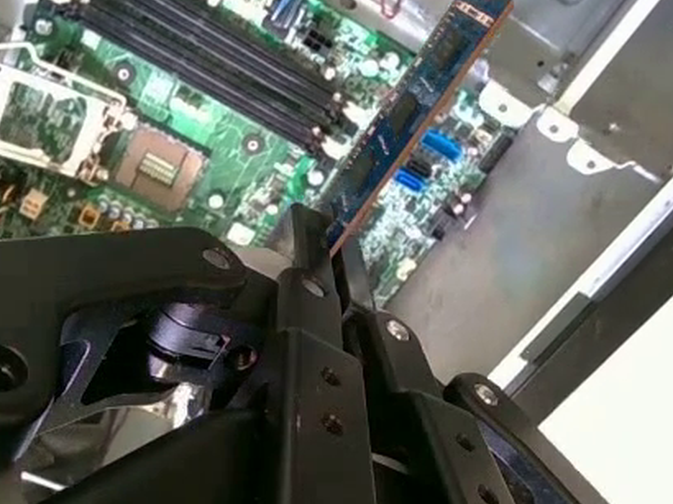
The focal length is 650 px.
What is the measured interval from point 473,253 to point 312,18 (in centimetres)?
14.3

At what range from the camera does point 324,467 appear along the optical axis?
0.074 metres

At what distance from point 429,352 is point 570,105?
0.544 ft

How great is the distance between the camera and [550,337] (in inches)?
9.14

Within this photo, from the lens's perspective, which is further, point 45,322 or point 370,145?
point 370,145

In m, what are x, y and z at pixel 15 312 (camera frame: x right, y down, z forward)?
(-0.038, 0.007, 0.074)

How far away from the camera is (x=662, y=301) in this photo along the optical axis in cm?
22.4

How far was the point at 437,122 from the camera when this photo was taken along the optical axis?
34.8 centimetres

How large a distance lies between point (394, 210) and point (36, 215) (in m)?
0.201

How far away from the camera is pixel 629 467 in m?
0.948

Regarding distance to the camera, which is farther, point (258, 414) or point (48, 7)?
point (48, 7)

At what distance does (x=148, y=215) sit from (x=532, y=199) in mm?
206

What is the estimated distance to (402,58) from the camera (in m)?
0.332

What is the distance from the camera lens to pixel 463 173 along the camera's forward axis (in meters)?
0.363

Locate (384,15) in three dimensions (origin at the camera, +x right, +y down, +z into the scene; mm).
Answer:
(24, -117, 328)

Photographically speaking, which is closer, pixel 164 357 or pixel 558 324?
pixel 164 357

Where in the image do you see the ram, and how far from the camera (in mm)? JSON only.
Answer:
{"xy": [430, 102], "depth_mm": 139}

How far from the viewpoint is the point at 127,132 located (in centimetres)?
33.9
